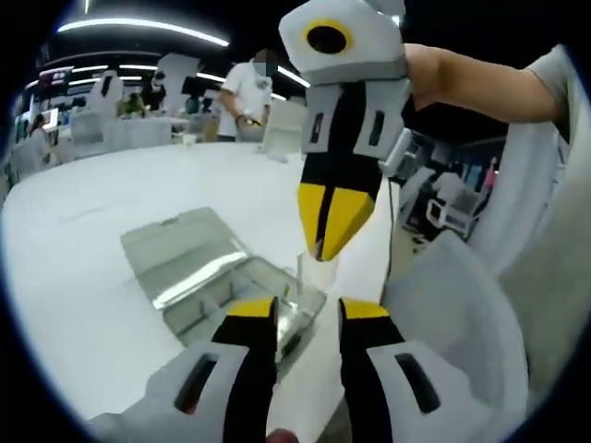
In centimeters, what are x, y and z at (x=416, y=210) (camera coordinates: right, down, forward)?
(162.4, -5.8, 249.7)

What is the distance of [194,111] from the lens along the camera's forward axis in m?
2.810

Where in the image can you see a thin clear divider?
[317,270]

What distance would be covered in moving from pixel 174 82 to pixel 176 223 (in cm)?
478.0

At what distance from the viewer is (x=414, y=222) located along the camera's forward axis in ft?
8.340

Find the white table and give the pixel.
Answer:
(102, 221)

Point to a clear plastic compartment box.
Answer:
(270, 280)

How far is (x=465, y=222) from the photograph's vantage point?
5.936ft

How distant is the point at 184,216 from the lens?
25.9cm

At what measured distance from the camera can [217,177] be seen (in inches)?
24.69

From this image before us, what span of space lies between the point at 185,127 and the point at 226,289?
2.880 metres

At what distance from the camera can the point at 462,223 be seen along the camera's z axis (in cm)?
184.2

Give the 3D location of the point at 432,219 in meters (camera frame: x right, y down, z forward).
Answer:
(1.665, 0.056, 2.152)

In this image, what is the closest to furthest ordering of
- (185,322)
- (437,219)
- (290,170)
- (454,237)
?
(185,322) → (454,237) → (290,170) → (437,219)

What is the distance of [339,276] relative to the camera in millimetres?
349

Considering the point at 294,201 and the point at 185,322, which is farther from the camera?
the point at 294,201

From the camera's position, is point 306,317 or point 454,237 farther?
point 454,237

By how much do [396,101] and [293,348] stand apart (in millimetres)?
228

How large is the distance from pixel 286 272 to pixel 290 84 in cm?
535.1

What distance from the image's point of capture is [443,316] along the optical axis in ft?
0.628
